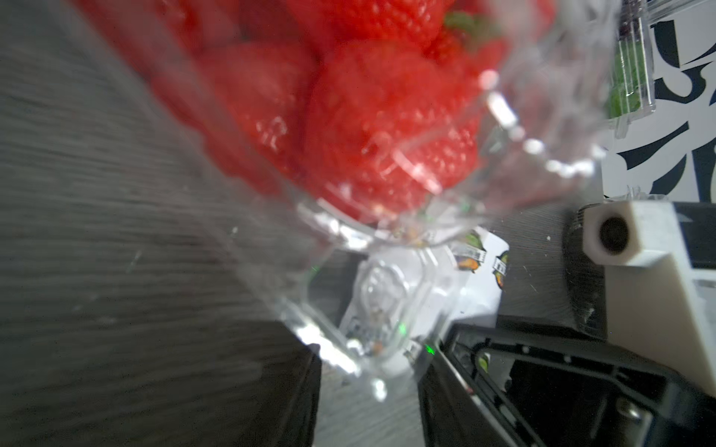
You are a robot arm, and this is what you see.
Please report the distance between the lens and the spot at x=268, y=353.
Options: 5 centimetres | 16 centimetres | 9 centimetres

9 centimetres

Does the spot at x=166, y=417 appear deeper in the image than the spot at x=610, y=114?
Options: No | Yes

No

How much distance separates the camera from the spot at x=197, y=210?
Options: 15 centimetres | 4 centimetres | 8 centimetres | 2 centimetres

8 centimetres

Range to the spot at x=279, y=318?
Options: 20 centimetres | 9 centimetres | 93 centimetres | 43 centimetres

9 centimetres

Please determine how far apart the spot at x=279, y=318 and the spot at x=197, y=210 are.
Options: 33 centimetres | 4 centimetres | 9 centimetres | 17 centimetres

4 centimetres

